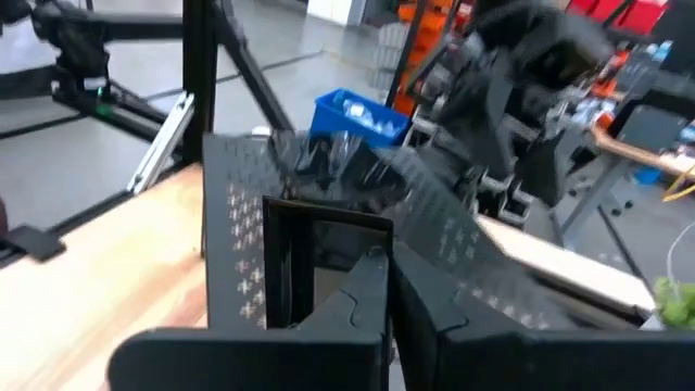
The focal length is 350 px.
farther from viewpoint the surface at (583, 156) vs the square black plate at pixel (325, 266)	The surface at (583, 156)
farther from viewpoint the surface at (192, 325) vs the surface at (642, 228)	The surface at (642, 228)
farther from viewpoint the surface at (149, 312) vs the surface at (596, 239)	The surface at (596, 239)
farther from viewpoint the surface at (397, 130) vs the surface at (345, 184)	The surface at (397, 130)
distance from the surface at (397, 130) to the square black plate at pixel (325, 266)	83.8 in
